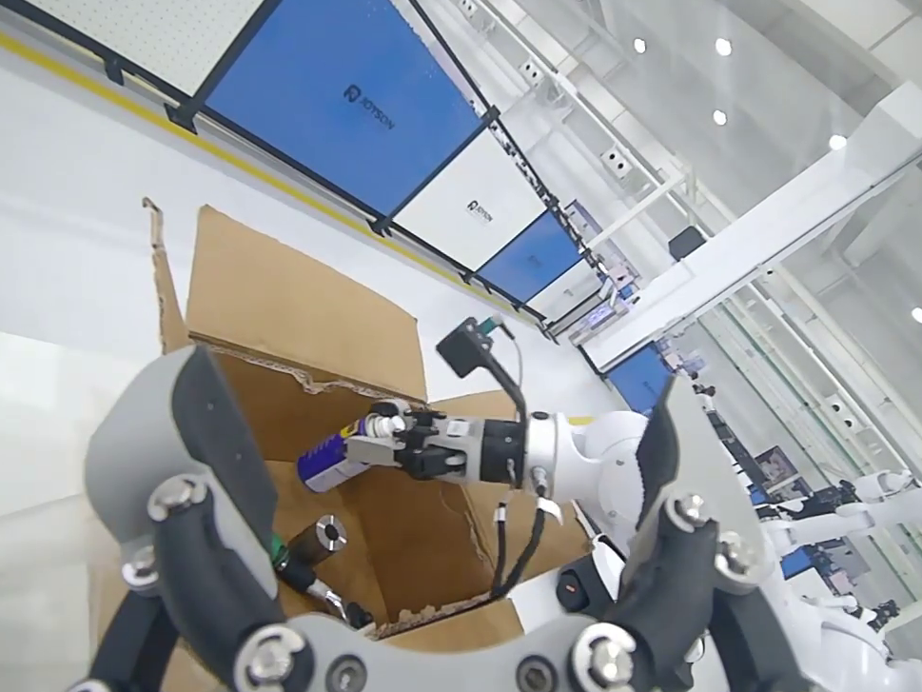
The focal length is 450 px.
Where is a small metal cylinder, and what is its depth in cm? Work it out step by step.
Pixel: (323, 537)
Endpoints: (293, 557), (341, 526)
Apparent size = sqrt((341 - 293)**2 + (557 - 526)**2) = 57 px
Physical size ~ 5.7 cm
Distance = focal length * physical size / apparent size = 450 * 5.7 / 57 = 45.0 cm
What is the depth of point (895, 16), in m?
3.944
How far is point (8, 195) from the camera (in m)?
1.128
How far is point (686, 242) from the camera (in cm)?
581.0
